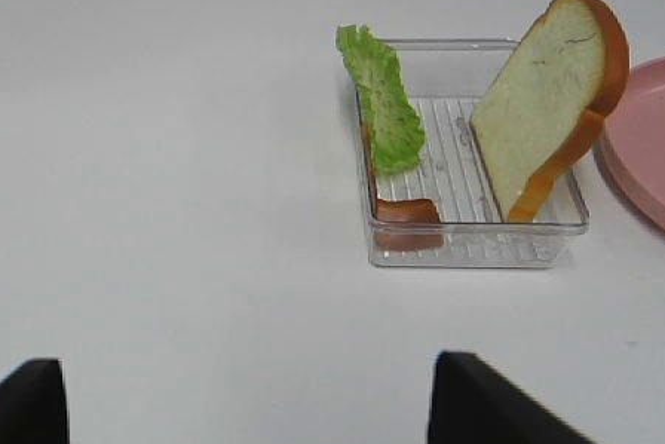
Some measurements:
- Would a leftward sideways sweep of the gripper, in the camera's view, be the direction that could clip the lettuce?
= no
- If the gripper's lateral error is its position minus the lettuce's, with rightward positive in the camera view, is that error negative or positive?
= negative
